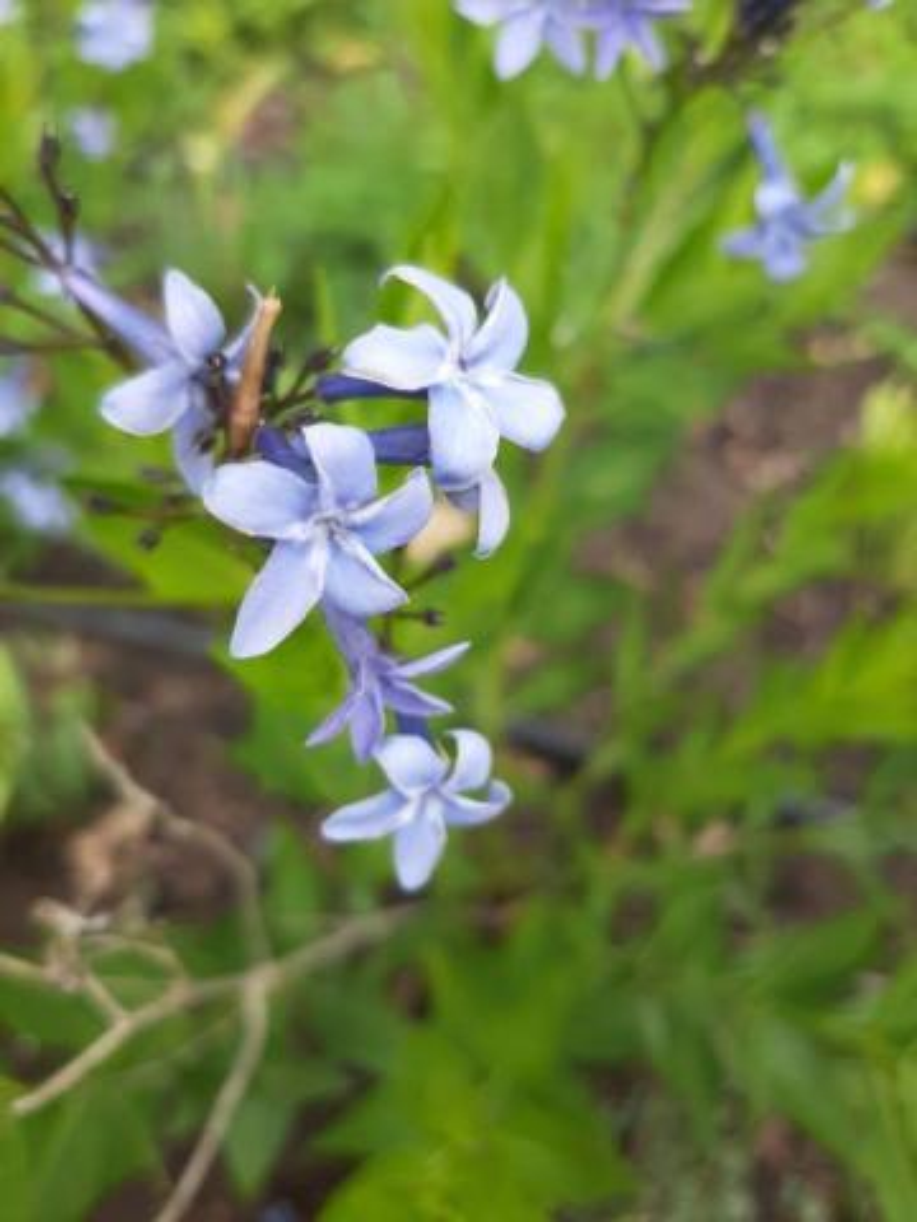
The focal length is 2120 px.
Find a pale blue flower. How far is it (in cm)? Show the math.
Pixel: (317, 533)
Endpoints: (230, 647), (373, 456)
Apparent span = √((373 − 230)² + (647 − 456)²) = 239 px
True span ≈ 2.2 cm
Distance from the camera = focal length × true span / apparent span = 2120 × 2.2 / 239 = 19.5 cm
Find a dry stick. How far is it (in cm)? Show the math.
Pixel: (205, 994)
Endpoints: (11, 1106), (403, 912)
Apparent span = √((403 − 11)² + (1106 − 912)²) = 437 px
True span ≈ 6.0 cm
Distance from the camera = focal length × true span / apparent span = 2120 × 6.0 / 437 = 29.1 cm
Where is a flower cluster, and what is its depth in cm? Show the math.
Pixel: (345, 507)
Endpoints: (268, 299), (462, 823)
Apparent span = √((462 − 268)² + (823 − 299)²) = 559 px
True span ≈ 5.4 cm
Distance from the camera = focal length × true span / apparent span = 2120 × 5.4 / 559 = 20.5 cm
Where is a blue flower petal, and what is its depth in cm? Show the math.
Pixel: (278, 596)
Endpoints: (240, 655), (317, 543)
Apparent span = √((317 − 240)² + (655 − 543)²) = 136 px
True span ≈ 1.3 cm
Distance from the camera = focal length × true span / apparent span = 2120 × 1.3 / 136 = 20.3 cm
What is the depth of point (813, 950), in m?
0.302
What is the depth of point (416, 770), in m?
0.217
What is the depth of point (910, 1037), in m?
0.253
